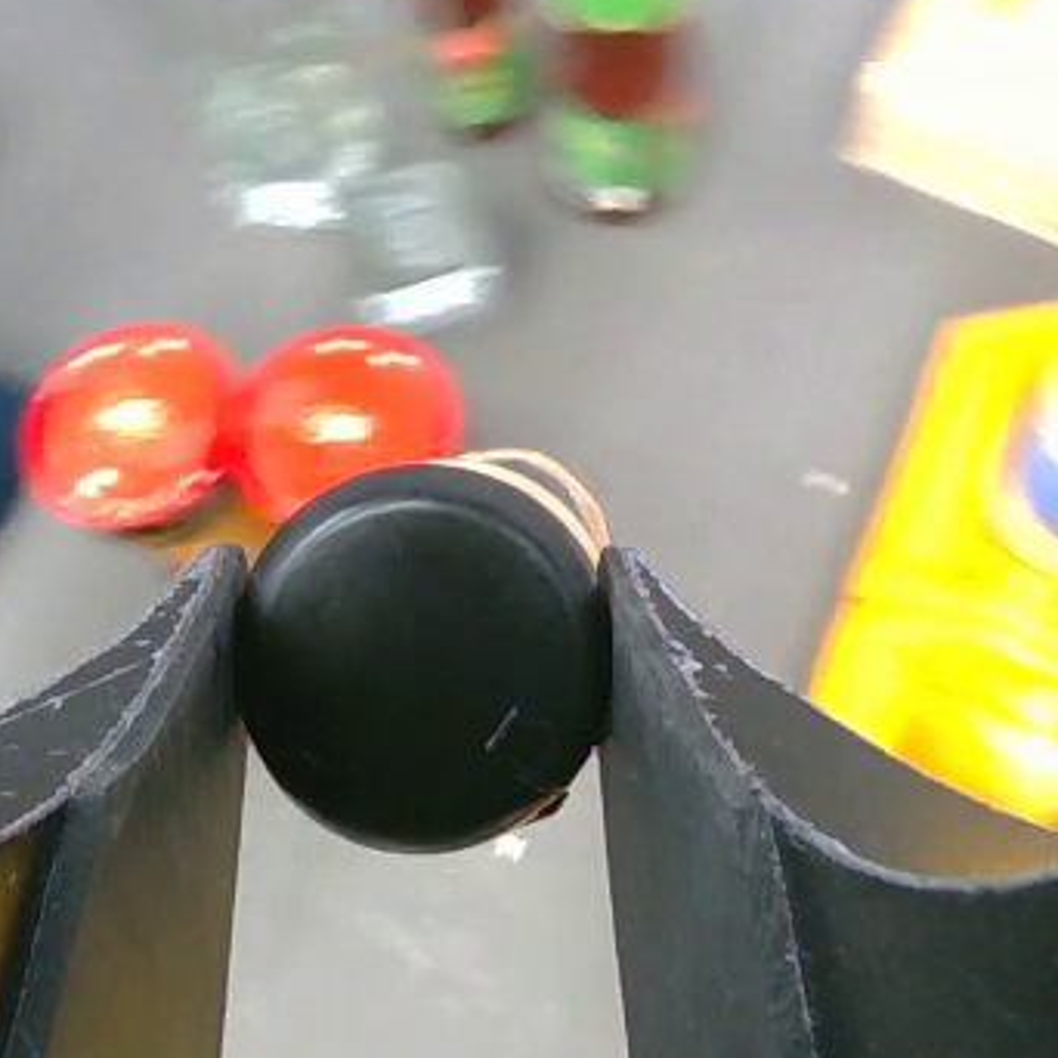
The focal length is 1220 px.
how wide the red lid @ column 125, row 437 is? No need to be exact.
Best guess: 7 centimeters.
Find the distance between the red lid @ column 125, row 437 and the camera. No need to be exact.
38 centimeters, roughly.
